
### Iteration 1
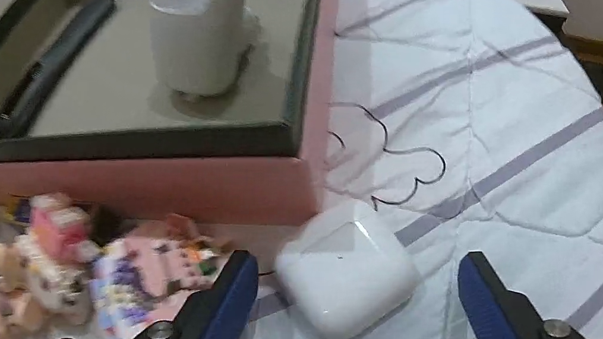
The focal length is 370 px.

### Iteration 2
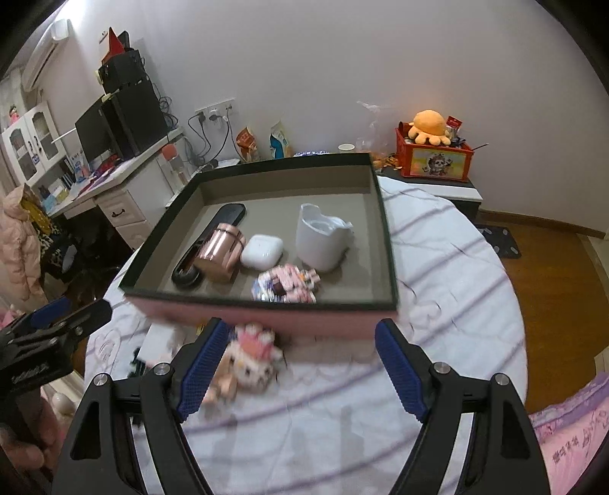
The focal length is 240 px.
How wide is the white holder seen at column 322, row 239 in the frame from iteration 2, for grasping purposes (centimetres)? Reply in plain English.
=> A grasp on the white holder seen at column 322, row 239 in the frame from iteration 2 requires a jaw opening of about 5.2 centimeters.
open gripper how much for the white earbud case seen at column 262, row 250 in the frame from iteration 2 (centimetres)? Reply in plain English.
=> The white earbud case seen at column 262, row 250 in the frame from iteration 2 has a width of 4.2 centimeters.
